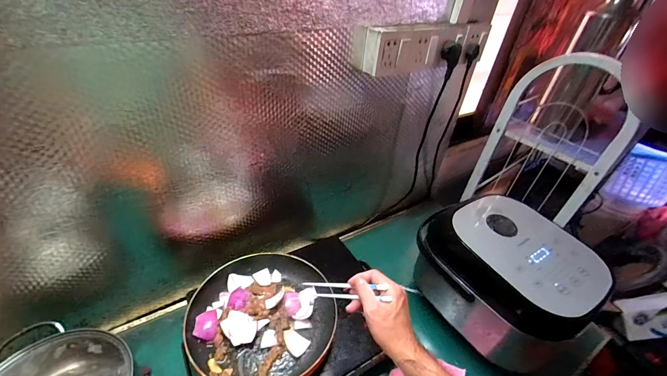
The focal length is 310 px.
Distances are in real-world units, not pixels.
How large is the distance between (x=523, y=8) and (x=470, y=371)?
101.2 cm

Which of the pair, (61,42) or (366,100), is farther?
(366,100)

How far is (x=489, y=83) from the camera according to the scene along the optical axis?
42.46 inches

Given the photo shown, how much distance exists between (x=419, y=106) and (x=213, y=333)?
727 mm

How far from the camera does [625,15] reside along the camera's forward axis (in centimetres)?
75.0

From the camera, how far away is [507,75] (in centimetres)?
104.3

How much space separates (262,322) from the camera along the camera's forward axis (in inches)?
24.07

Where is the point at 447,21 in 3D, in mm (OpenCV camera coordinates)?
(268, -392, 733)

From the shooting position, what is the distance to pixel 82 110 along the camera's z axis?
77.8 cm

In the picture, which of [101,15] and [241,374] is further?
[241,374]

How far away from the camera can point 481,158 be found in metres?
1.044

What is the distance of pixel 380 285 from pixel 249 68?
0.415 metres

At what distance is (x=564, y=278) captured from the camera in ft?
1.901

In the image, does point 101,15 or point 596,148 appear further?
point 596,148

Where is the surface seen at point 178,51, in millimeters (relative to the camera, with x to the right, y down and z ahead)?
(-229, -200, 458)

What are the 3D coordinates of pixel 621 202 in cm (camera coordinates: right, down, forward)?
(135.9, 6.9, 146.6)

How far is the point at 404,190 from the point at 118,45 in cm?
80.7

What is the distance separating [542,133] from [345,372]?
0.854m

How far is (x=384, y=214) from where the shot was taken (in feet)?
3.474

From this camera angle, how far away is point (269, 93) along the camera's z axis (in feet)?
1.888

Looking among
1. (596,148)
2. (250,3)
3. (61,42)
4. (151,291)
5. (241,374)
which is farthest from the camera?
(596,148)

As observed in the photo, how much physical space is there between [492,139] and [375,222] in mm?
460

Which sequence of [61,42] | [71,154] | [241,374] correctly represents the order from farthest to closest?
[71,154] → [241,374] → [61,42]
